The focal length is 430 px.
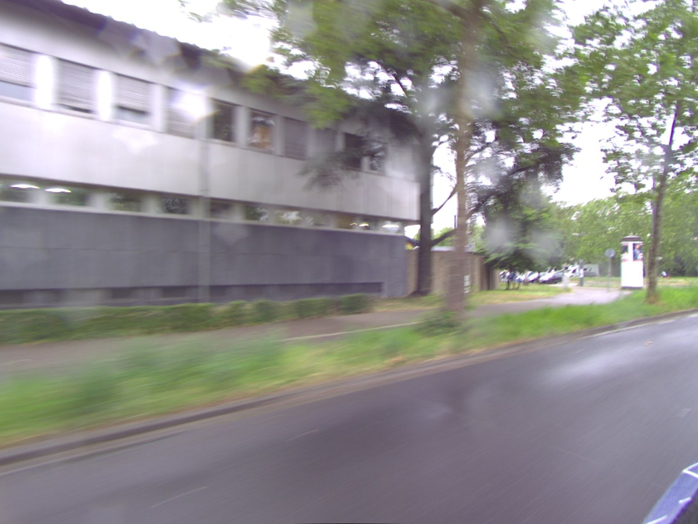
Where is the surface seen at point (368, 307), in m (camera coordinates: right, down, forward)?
(0.62, 1.38, 13.69)

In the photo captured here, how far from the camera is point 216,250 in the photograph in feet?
51.8

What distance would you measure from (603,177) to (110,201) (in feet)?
53.6

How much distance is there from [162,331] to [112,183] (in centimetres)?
591

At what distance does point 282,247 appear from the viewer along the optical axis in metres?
17.5

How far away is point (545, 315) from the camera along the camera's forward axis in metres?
11.3

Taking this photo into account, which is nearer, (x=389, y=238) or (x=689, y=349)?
(x=689, y=349)

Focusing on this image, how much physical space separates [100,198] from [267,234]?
582cm

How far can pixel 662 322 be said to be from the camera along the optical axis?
463 inches

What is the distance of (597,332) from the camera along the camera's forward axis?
983 cm

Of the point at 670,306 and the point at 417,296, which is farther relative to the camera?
the point at 417,296

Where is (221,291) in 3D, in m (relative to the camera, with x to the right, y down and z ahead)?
(-4.70, 1.06, 15.99)

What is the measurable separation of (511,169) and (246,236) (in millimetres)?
11227

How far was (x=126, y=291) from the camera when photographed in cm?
1411

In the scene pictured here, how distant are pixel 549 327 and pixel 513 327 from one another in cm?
115

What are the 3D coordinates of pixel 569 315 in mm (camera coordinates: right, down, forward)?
(5492, 1262, 10773)

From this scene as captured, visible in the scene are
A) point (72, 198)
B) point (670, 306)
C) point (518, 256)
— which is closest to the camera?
point (670, 306)

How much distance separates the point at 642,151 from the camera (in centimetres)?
1412

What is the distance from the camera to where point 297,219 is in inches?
715

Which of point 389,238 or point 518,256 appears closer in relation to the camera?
point 389,238

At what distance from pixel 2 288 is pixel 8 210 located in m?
2.10

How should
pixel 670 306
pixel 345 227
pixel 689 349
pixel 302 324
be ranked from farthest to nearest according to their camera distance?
pixel 345 227 > pixel 670 306 > pixel 302 324 > pixel 689 349

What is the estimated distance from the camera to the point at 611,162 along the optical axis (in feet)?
54.6
